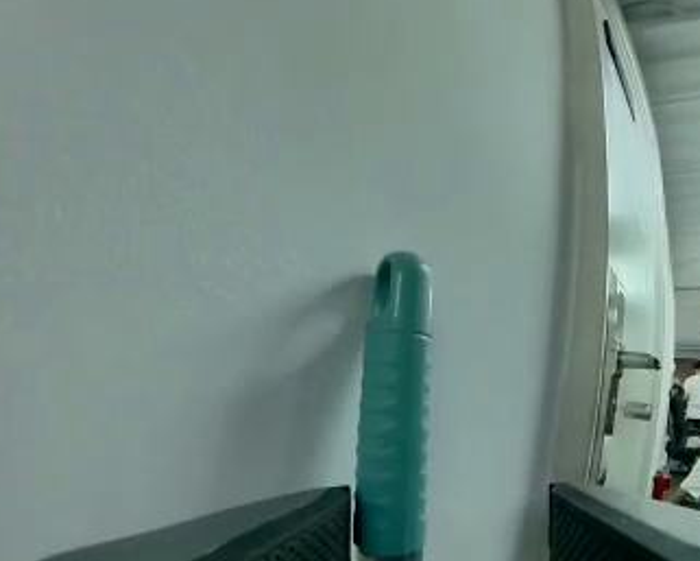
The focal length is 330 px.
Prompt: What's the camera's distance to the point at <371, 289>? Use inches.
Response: 4.7 in

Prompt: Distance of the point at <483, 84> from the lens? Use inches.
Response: 7.0 in

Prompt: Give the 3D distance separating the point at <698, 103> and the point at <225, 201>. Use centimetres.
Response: 251.2 cm

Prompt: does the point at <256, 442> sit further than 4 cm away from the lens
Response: Yes

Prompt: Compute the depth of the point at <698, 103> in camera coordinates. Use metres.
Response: 1.164 m

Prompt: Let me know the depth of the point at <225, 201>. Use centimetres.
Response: 9.4 cm

